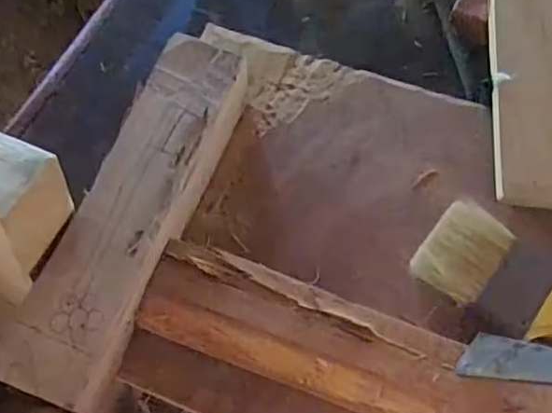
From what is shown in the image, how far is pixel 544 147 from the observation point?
332 millimetres

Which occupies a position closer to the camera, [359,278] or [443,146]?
[359,278]

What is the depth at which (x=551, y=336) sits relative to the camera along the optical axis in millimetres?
288

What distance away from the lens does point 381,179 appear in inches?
13.23

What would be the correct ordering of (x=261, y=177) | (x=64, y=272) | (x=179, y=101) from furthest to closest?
(x=261, y=177)
(x=179, y=101)
(x=64, y=272)

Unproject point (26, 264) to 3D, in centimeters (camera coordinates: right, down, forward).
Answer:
(-11.0, 2.6, 26.2)

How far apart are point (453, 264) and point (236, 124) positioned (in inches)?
5.62

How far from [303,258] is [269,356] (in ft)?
0.20

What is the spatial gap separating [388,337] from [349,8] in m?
0.25

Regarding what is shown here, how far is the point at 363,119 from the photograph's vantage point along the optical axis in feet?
1.16

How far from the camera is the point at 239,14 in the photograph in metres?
0.42

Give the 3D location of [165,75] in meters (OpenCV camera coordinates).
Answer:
(-0.057, -0.068, 0.309)

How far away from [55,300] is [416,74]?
0.27m

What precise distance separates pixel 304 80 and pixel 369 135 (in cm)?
5.5

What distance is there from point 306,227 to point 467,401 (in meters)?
0.12

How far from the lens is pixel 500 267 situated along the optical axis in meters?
0.31

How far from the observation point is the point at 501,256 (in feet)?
1.01

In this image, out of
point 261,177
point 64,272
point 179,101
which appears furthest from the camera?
point 261,177

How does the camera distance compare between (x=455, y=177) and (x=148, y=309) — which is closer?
(x=148, y=309)

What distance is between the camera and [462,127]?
1.161 feet

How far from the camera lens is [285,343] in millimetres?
275

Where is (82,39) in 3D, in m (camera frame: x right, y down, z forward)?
(-0.130, -0.112, 0.405)

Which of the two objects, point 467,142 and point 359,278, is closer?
point 359,278
